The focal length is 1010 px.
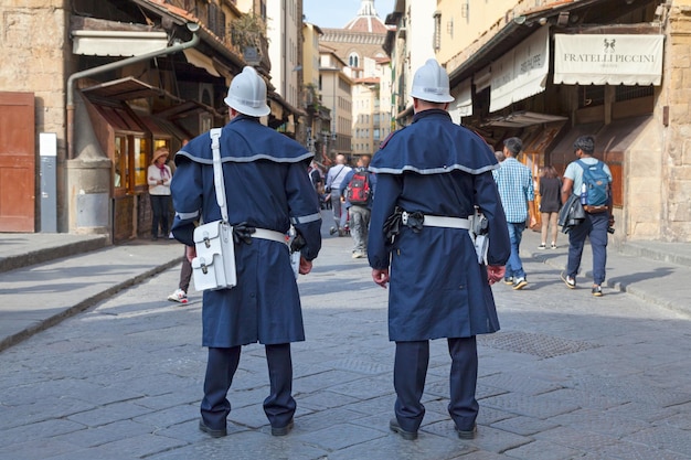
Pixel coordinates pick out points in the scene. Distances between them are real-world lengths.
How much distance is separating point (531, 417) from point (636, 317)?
4481mm

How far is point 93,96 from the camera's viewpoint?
16641mm

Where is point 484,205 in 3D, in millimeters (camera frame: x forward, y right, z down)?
(4977, 681, -119)

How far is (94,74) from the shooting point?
52.7 feet

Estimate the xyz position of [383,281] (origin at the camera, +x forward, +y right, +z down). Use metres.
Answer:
(5.09, 0.19, 0.26)

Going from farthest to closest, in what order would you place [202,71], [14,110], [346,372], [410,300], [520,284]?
[202,71]
[14,110]
[520,284]
[346,372]
[410,300]

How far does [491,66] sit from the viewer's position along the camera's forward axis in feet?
74.4

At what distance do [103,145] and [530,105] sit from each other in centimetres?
1176

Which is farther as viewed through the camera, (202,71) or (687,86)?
(202,71)

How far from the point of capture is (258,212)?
5.04 metres

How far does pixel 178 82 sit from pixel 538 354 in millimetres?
18226

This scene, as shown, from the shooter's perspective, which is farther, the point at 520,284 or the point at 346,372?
the point at 520,284

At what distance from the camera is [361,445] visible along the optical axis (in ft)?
16.0

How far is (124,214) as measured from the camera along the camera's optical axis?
58.4 ft

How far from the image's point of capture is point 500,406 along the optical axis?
18.7 ft

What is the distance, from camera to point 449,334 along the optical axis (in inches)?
194

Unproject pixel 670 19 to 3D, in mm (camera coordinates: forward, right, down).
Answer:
(15914, 5110, -3314)

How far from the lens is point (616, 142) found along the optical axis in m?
17.5

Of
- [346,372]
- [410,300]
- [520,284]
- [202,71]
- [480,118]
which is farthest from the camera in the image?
[480,118]

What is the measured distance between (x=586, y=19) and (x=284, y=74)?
3854 centimetres

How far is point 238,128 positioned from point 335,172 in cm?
1563

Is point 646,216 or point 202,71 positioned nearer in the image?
point 646,216

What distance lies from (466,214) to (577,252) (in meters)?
6.65
